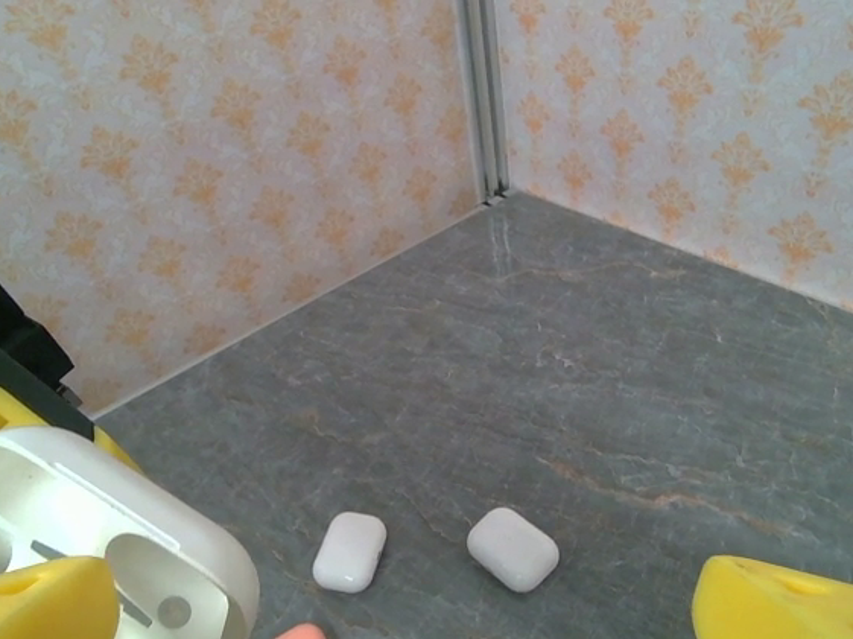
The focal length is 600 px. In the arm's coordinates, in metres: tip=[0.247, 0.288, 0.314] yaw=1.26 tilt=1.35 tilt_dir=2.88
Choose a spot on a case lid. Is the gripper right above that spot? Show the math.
Case lid: at (110, 525)
Going straight down, the gripper lands: below the image
Gap right in the image ≈ -0.050 m
Gap up in the image ≈ 0.010 m
Image right, in the arm's axes = (cos(yaw), sin(yaw)) = (cos(1.26), sin(1.26)) = (0.306, 0.952)
Image up, in the arm's axes = (-sin(yaw), cos(yaw)) = (-0.952, 0.306)
Move = gap right · image right + gap up · image up = -0.050 · (0.306, 0.952) + 0.010 · (-0.952, 0.306) = (-0.025, -0.045) m
New position = tip + move = (0.247, 0.288) + (-0.025, -0.045) = (0.222, 0.243) m
Length of the move = √((-0.025)² + (-0.045)²) = 0.051 m
Lined up (within 0.02 m)? 0.051 ≥ 0.02, so no
